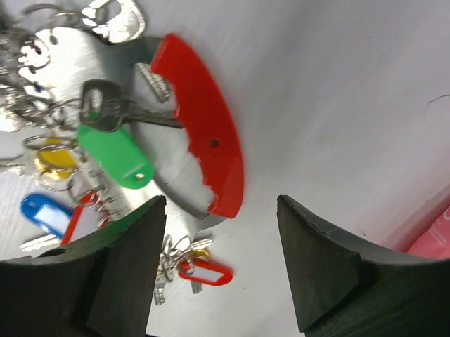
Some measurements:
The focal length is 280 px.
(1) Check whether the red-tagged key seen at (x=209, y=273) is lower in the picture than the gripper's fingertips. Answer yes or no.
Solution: Yes.
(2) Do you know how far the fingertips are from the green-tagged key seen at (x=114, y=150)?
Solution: About 6.2 cm straight-line.
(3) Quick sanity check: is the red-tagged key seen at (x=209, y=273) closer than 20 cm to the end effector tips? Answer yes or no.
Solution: yes
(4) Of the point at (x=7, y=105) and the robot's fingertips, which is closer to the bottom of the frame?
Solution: The robot's fingertips are closer to the bottom edge than the point at (x=7, y=105).
